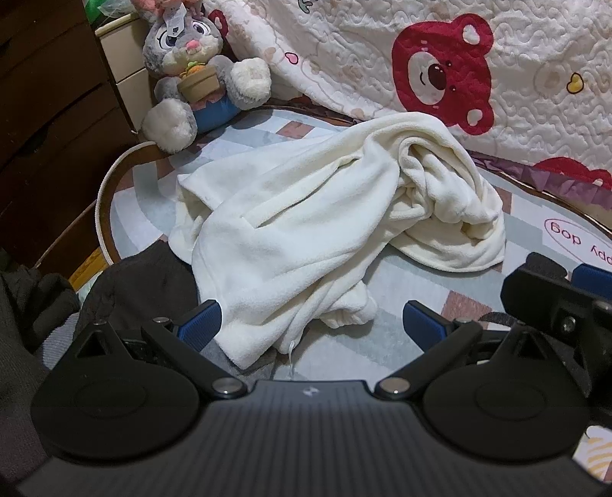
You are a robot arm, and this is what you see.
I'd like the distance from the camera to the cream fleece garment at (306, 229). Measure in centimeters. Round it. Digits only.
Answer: 28
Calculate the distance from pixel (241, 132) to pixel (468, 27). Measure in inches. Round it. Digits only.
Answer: 22
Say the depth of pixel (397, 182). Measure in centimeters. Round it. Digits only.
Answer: 31
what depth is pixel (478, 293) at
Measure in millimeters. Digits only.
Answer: 330
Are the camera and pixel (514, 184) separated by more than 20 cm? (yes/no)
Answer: Yes.
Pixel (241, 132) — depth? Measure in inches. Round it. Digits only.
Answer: 25
